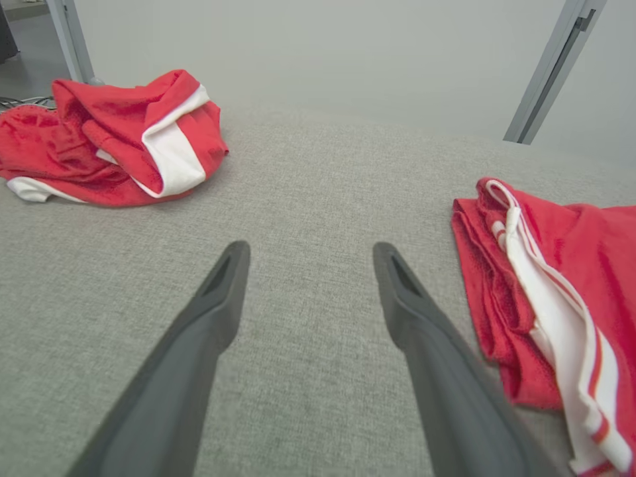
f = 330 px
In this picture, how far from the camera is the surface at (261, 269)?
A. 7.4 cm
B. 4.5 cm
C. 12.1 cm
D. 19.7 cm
D
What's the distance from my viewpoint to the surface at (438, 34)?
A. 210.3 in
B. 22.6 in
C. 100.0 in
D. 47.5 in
B
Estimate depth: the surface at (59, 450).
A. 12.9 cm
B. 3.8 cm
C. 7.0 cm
A
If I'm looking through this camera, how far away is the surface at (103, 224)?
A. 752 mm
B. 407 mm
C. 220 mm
C
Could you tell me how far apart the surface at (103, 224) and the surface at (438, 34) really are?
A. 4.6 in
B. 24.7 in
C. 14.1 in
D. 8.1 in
B
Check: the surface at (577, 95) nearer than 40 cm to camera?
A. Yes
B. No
B
